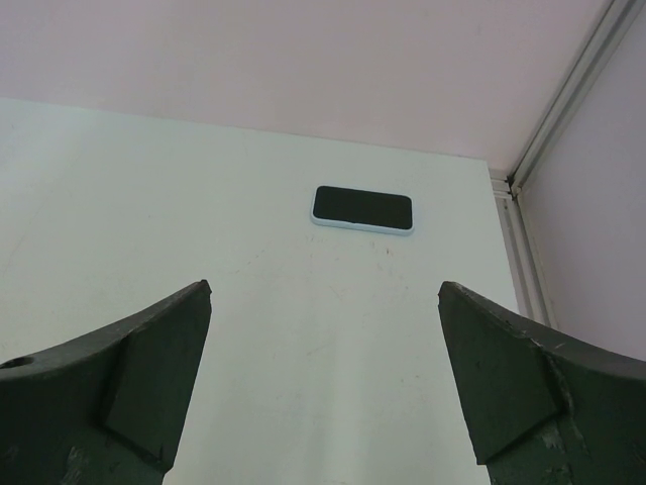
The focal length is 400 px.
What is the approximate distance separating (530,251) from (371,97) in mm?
346

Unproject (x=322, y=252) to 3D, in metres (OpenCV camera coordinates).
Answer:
(-0.007, 0.009, 0.536)

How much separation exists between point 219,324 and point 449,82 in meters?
0.475

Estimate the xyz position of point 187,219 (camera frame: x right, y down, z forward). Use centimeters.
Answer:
(-19.8, -3.6, 55.5)

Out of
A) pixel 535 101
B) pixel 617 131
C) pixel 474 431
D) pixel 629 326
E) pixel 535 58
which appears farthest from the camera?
pixel 535 101

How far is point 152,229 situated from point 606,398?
0.559 m

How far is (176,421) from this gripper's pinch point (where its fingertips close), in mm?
65

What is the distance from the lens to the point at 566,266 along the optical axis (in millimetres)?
537

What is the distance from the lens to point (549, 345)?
86 millimetres

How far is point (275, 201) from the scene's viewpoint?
1.925ft

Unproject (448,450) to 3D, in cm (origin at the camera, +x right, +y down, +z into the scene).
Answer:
(12.1, 20.4, 39.1)

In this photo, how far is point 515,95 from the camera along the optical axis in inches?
23.37

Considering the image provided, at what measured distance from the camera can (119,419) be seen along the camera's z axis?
85 millimetres

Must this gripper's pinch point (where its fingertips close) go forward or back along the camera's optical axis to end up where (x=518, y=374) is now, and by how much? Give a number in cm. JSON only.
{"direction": "back", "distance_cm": 6.1}

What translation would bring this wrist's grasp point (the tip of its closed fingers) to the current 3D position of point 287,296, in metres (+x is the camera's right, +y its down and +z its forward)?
(-0.049, 0.046, 0.339)

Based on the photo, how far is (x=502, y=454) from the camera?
0.318 feet

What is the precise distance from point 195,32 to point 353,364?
0.513 metres

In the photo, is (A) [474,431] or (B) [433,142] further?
(B) [433,142]

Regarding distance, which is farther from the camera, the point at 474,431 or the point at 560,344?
the point at 474,431

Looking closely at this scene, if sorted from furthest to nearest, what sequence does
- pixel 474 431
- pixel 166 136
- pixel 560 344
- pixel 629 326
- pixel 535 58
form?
pixel 166 136, pixel 535 58, pixel 629 326, pixel 474 431, pixel 560 344

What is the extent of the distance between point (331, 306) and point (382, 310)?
6.2 cm

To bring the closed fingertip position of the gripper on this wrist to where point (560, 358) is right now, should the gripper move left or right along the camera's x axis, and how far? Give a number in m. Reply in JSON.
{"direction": "right", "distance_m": 0.047}

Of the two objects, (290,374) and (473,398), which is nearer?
(473,398)

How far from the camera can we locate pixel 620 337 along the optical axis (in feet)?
1.398

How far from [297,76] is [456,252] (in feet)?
1.172

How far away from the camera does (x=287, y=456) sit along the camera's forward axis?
0.378 metres

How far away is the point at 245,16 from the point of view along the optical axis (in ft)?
1.802
